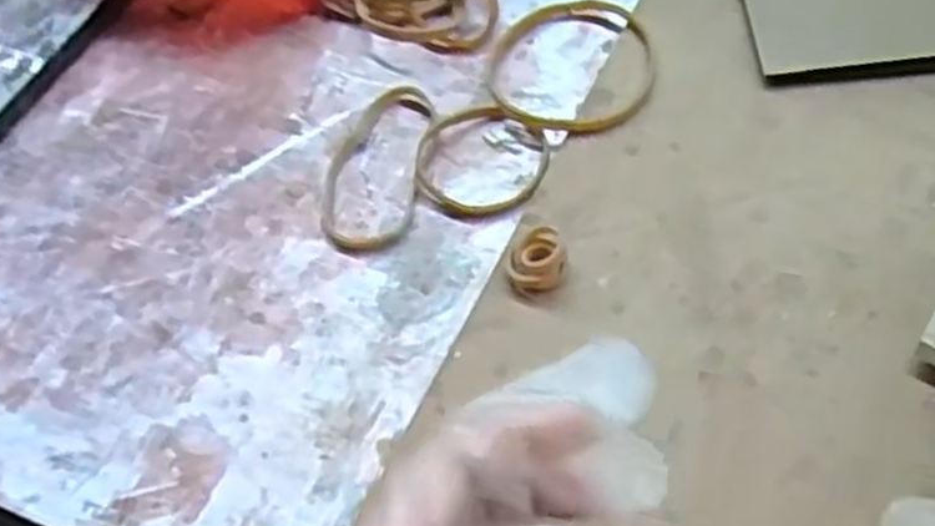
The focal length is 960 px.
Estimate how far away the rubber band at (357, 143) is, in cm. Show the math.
Opposite edges: (396, 86), (358, 252)
Physical size: about 6.6 cm
Size in pixels = sqrt((396 - 358)^2 + (252 - 86)^2) = 170 px
Depth = focal length * physical size / size in pixels = 960 * 6.6 / 170 = 37.3 cm
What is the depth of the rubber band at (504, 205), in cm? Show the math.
Opposite edges: (415, 161), (550, 161)
Physical size: about 5.2 cm
Size in pixels = 550 - 415 = 135 px
Depth = focal length * physical size / size in pixels = 960 * 5.2 / 135 = 37.0 cm
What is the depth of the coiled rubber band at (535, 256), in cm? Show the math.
Opposite edges: (536, 225), (536, 294)
Physical size: about 2.4 cm
Size in pixels = 294 - 225 = 69 px
Depth = focal length * physical size / size in pixels = 960 * 2.4 / 69 = 33.4 cm
